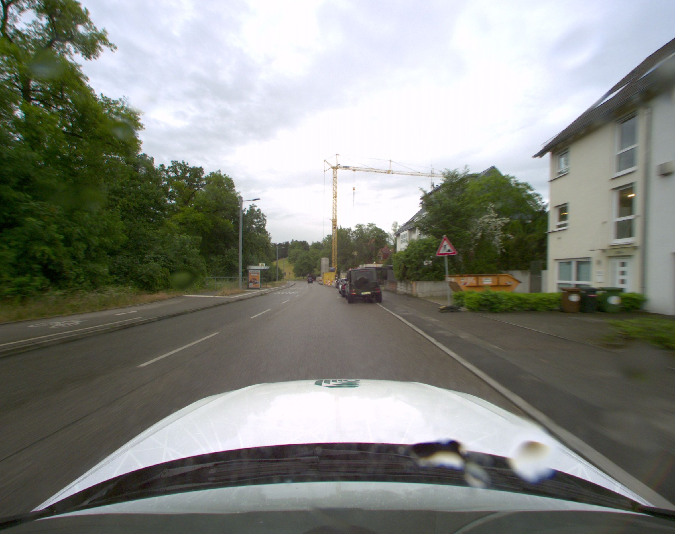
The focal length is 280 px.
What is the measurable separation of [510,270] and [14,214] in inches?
1035

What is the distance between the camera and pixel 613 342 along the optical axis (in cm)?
545

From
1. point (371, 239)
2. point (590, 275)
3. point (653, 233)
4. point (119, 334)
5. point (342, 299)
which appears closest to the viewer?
point (119, 334)

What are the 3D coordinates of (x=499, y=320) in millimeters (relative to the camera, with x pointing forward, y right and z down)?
(8634, 5041, 1629)

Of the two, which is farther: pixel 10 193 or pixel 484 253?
pixel 484 253

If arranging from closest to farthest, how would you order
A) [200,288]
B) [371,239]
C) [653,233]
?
[653,233] → [200,288] → [371,239]

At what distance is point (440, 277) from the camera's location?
1864 cm

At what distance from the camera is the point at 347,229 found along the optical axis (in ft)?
252

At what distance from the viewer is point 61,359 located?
17.8 ft

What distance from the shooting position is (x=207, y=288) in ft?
85.3

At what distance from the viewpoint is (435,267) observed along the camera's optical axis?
1854 centimetres

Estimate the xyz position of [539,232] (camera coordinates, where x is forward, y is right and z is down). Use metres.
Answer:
(17.35, 12.46, -2.08)

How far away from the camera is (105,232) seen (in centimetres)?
1561

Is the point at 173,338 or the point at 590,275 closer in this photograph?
the point at 173,338

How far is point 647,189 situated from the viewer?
1056 centimetres

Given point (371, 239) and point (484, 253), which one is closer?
point (484, 253)

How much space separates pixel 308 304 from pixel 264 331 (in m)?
7.30

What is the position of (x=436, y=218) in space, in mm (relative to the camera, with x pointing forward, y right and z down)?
(18901, 6699, -3238)

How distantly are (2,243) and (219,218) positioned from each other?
98.1 feet

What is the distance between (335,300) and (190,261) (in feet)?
47.0

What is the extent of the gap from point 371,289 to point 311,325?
7.21 m

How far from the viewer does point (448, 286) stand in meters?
18.8

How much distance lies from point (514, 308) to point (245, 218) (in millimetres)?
42084
